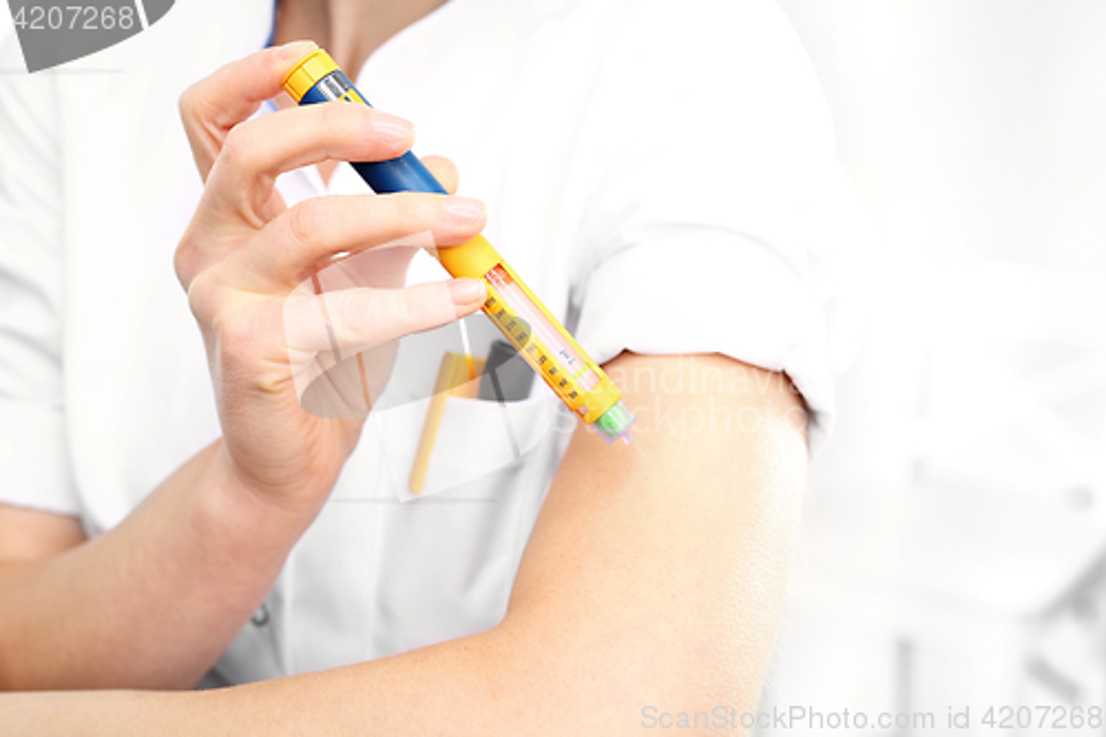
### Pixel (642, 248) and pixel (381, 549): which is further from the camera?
Pixel (381, 549)

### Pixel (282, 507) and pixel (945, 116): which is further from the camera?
Pixel (945, 116)

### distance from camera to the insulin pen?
29.5 centimetres

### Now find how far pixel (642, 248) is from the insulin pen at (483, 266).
6.6 centimetres

